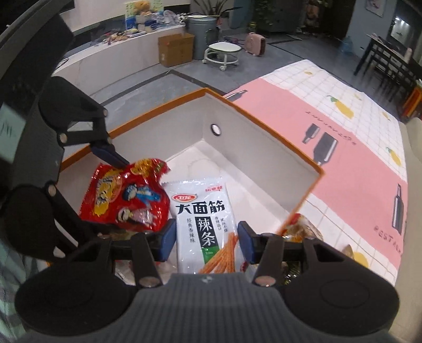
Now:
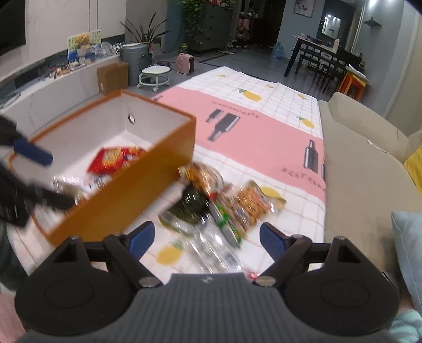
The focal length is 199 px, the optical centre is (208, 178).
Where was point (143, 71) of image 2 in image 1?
[210, 46]
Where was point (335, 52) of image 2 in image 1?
[407, 62]
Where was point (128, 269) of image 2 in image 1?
on the gripper
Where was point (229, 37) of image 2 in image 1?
[298, 22]
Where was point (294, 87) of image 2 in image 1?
[364, 90]
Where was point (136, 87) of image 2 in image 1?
[201, 62]
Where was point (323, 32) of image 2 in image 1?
[391, 34]
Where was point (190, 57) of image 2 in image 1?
[262, 38]
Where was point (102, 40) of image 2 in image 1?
[165, 8]
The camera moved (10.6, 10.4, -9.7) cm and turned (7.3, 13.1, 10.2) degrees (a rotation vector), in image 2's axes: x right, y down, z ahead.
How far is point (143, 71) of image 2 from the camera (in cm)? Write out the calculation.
In image 1: (210, 46)
Lens distortion: too large to triangulate
Estimated depth ≈ 145.6 cm
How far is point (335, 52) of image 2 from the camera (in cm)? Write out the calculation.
In image 1: (407, 62)
Lens distortion: too large to triangulate
Estimated depth ≈ 202.0 cm
